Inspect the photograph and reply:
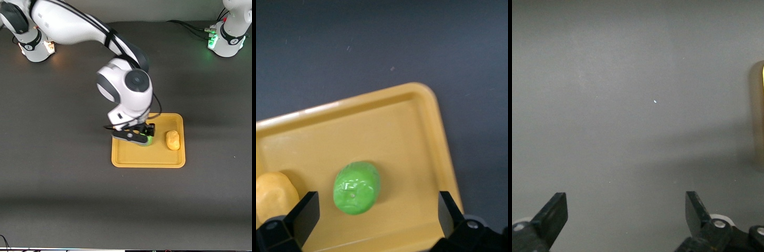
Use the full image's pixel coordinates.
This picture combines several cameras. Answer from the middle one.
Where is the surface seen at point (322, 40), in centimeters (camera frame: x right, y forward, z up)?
(-9.9, 34.0, 14.2)

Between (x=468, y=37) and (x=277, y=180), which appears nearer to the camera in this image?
(x=277, y=180)

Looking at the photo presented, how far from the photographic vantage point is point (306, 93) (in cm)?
34.3

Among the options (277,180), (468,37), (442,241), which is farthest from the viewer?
(468,37)

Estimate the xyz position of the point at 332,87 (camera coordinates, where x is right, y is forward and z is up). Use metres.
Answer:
(-0.083, 0.342, 0.065)

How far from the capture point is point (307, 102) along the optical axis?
1.129ft

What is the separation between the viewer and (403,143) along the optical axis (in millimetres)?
342

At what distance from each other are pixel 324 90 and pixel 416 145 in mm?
182

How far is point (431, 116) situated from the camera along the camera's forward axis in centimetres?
31.8

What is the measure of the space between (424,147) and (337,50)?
0.720 ft

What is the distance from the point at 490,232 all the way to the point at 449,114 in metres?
0.26

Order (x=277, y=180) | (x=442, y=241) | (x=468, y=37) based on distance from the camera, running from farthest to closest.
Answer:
(x=468, y=37), (x=277, y=180), (x=442, y=241)

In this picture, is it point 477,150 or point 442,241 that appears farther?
point 477,150

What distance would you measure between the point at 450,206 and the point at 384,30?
0.30 metres

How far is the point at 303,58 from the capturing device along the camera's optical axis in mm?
342

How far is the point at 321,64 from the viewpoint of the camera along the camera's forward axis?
0.34m

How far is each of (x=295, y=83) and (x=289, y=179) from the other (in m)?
0.16

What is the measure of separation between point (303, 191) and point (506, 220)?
0.35m

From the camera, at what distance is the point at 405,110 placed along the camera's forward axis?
0.34 meters

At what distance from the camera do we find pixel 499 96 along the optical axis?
337 mm

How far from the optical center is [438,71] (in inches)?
13.31

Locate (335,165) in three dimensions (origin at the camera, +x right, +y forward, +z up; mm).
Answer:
(-79, 346, -66)

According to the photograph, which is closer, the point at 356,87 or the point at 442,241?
the point at 442,241
